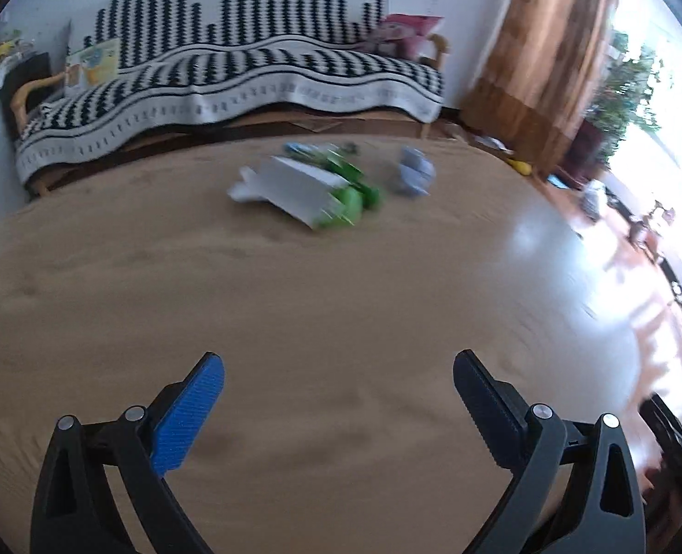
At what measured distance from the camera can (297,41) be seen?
3.084 ft

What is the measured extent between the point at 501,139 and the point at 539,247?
6.498ft

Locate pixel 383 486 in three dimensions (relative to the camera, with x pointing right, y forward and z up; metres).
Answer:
(0.027, 0.144, -0.134)

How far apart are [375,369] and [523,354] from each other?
0.480 ft

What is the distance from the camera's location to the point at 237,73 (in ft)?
2.087

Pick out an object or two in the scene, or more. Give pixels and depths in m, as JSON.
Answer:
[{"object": "sofa", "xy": [242, 67], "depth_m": 0.640}, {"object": "green wrappers", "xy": [353, 196], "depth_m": 0.267}, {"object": "tabletop", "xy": [289, 298], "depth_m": 0.220}]

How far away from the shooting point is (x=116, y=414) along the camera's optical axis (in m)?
0.136

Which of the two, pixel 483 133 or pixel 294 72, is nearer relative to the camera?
pixel 294 72

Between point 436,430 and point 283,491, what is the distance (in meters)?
0.110

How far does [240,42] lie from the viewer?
85.0 cm

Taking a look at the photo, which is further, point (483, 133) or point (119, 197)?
point (483, 133)

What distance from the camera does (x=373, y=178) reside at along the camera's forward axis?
0.341 metres

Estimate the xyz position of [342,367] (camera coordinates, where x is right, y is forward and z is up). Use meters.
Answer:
(0.001, 0.192, -0.063)

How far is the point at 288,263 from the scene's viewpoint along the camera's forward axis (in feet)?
0.792

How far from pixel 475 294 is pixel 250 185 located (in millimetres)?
253

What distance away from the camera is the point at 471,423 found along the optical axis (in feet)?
0.574

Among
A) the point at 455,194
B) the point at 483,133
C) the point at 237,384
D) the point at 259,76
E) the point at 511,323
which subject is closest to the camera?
the point at 237,384

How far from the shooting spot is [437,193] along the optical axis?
0.344m
